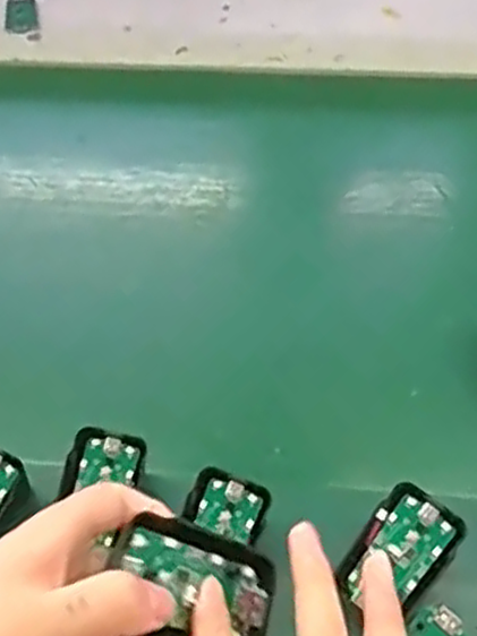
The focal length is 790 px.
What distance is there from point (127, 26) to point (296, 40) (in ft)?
0.560

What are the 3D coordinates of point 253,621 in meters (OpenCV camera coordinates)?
(0.006, 0.123, 0.325)

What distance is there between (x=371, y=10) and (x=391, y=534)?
1.818 ft

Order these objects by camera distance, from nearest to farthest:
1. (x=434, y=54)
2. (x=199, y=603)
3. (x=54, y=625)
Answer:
(x=54, y=625), (x=199, y=603), (x=434, y=54)

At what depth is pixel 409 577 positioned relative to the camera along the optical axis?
42.0 centimetres

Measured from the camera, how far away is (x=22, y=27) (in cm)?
76.7

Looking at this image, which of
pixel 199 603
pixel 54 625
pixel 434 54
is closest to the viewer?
pixel 54 625

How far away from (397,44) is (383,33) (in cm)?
2.1

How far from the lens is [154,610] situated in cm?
29.1

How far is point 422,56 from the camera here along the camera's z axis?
0.734m

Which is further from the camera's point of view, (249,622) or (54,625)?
(249,622)

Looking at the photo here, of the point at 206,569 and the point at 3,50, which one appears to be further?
the point at 3,50

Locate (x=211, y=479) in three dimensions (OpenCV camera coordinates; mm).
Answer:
(-15, 89, 440)

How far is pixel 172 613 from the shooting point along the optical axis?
30.4 cm

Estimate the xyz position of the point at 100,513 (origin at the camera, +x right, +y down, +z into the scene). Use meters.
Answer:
(-0.058, 0.081, 0.331)

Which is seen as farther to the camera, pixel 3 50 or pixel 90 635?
pixel 3 50

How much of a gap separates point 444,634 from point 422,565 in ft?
0.124

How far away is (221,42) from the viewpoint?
75.2cm

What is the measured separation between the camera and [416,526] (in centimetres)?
42.8

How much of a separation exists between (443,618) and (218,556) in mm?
165

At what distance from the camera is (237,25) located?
0.773m

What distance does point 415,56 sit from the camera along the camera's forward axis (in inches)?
28.97

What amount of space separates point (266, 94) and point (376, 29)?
15.7 centimetres
